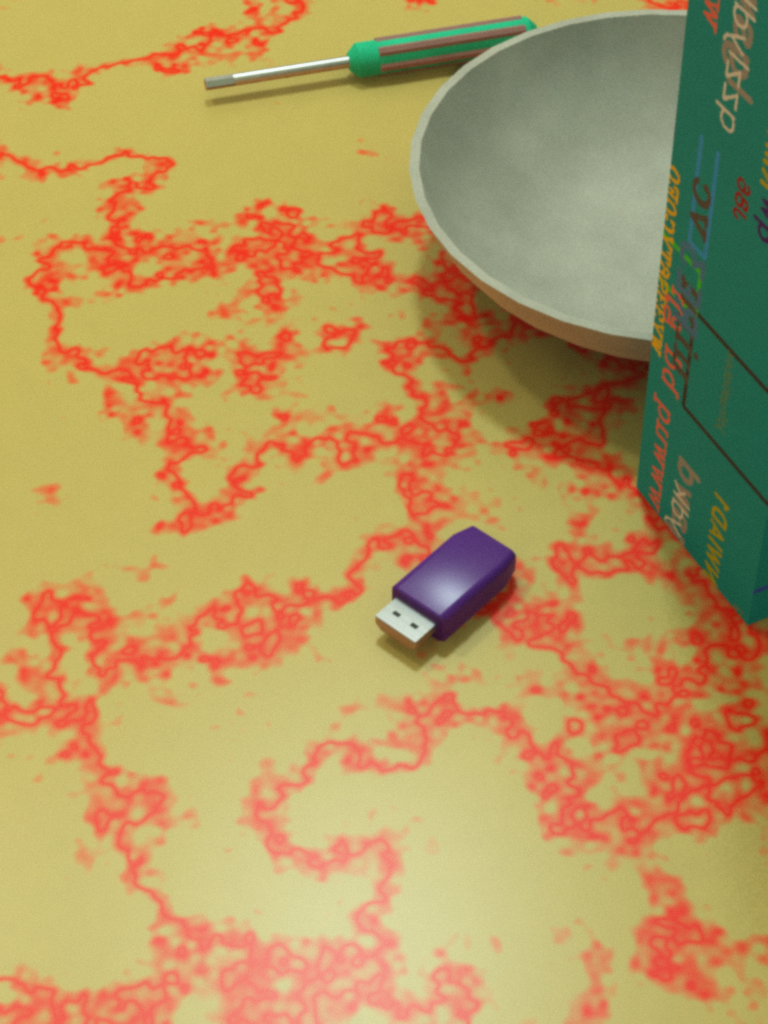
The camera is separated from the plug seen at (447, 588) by 56 centimeters.
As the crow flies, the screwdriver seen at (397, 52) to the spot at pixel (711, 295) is 24 centimeters.
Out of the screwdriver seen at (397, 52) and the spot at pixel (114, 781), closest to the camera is the spot at pixel (114, 781).
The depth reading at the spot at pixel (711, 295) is 52 centimeters.
